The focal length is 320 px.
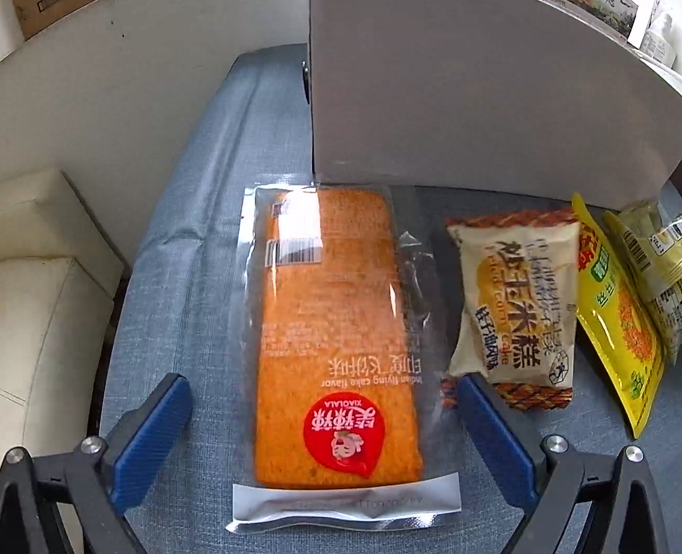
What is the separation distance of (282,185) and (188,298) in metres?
0.079

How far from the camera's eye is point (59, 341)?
406 mm

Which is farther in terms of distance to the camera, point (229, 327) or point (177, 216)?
point (177, 216)

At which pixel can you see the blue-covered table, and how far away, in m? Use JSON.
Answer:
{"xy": [186, 287], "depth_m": 0.133}

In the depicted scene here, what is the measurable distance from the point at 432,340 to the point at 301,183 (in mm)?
106

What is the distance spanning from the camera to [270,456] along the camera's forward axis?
0.294 feet

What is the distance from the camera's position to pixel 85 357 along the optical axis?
1.578 ft

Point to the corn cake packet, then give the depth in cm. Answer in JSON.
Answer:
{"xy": [515, 308], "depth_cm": 10.9}

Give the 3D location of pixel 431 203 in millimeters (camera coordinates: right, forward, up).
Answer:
(49, 167, 40)

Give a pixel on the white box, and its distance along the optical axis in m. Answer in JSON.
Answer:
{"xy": [462, 105], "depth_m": 0.127}

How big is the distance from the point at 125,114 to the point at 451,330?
19.60 inches

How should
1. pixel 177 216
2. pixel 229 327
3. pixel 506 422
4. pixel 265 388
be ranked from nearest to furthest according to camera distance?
pixel 506 422 → pixel 265 388 → pixel 229 327 → pixel 177 216

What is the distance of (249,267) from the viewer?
0.460ft

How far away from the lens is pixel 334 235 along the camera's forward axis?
0.133m

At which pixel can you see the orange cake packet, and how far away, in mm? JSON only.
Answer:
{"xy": [334, 340], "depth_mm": 109}

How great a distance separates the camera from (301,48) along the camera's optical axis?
30.1 centimetres

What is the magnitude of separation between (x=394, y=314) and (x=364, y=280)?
1.7cm

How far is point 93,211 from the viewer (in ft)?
1.665

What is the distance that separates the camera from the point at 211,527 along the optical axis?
8.2 cm

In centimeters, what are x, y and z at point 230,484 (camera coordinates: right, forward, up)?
(-3.9, 9.2, -7.4)
